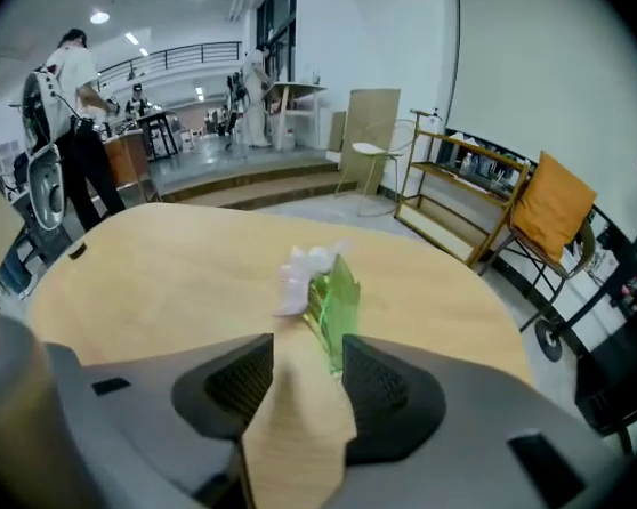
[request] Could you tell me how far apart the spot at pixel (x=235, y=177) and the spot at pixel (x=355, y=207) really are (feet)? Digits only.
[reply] 3.5
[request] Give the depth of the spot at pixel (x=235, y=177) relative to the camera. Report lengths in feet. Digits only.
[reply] 4.4
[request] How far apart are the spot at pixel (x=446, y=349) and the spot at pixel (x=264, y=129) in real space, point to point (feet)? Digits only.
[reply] 9.2
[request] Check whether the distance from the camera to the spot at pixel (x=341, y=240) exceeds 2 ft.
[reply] no
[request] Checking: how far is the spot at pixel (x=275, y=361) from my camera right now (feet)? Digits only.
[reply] 0.5
